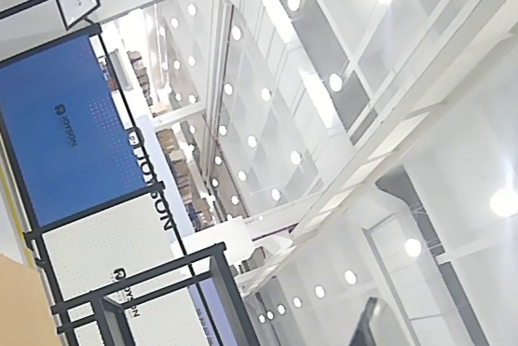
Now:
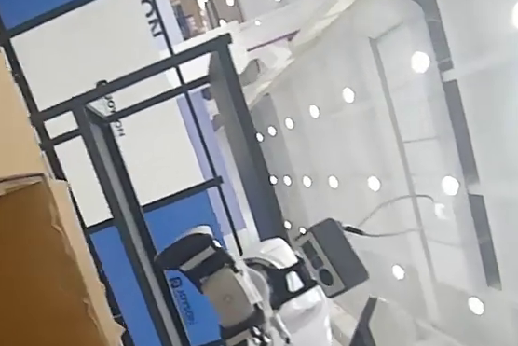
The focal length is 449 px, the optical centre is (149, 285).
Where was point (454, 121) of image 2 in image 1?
[455, 298]
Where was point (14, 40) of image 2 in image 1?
[45, 235]
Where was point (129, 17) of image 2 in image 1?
[144, 216]
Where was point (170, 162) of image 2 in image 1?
[181, 343]
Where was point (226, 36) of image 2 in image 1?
[222, 244]
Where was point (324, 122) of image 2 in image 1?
[331, 301]
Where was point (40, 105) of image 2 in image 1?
[64, 295]
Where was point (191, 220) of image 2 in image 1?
out of view
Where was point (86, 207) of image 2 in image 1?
out of view
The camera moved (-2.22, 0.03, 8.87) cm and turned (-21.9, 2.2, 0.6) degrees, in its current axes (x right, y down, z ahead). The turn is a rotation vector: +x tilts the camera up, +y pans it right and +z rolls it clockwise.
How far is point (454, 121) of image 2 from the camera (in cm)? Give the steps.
Match in image 1: (455, 298)
Lens distortion: too large to triangulate
Depth ~ 477.0 cm
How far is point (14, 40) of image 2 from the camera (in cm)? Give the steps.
Match in image 1: (45, 235)
Lens distortion: small
Corrected for the turn = (45, 235) rotated by (21.9, -2.2, -0.6) degrees = (10, 43)
Disparity in x = 10 - 14 = -4 px, too small to triangulate
Depth ~ 303.0 cm
